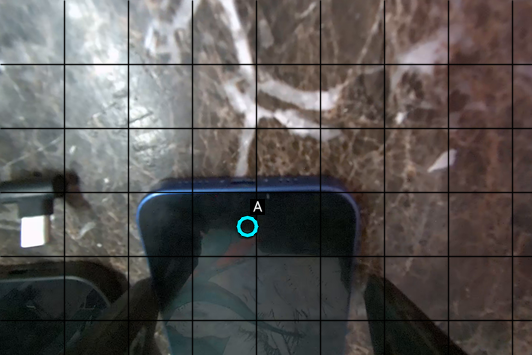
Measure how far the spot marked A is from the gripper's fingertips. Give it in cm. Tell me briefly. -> About 3.3 centimetres straight-line.
